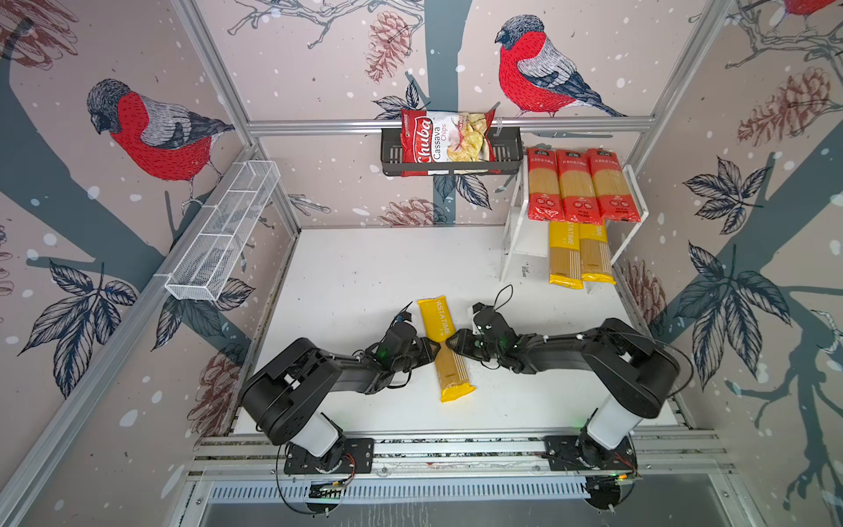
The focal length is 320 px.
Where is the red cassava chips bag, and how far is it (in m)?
(459, 136), 0.886 m
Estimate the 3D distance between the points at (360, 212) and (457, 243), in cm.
39.1
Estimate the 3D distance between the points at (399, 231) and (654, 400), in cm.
97.2
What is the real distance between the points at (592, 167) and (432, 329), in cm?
64.9
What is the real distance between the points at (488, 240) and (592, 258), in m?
0.427
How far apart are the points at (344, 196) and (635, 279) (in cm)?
105.3
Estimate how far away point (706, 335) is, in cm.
79.1
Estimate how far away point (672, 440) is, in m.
0.784
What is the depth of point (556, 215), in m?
0.771
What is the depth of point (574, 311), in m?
1.011
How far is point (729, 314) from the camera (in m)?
0.724
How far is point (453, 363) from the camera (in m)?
0.865
